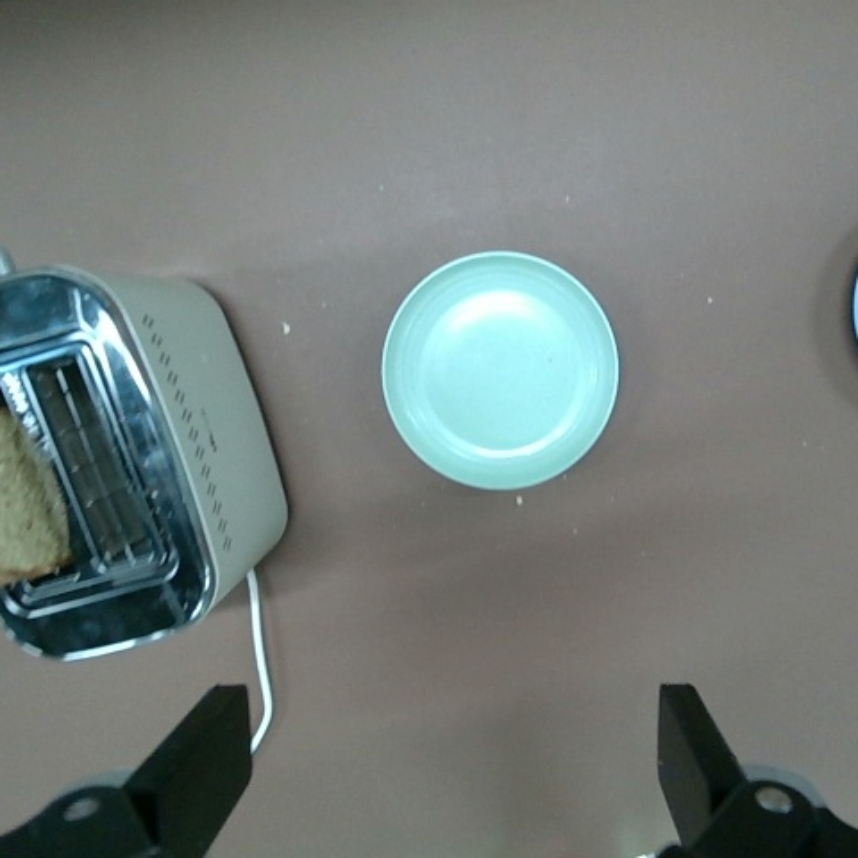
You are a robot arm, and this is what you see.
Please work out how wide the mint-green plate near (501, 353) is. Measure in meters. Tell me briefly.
The mint-green plate near (501, 353) has a width of 0.198 m.

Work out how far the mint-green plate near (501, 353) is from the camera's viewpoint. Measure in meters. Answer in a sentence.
The camera is separated from the mint-green plate near (501, 353) by 0.596 m.

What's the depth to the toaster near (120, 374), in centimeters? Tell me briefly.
The depth of the toaster near (120, 374) is 42.5 cm.

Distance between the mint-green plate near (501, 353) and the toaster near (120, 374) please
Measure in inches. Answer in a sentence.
The actual distance between the mint-green plate near (501, 353) and the toaster near (120, 374) is close to 11.5 in.

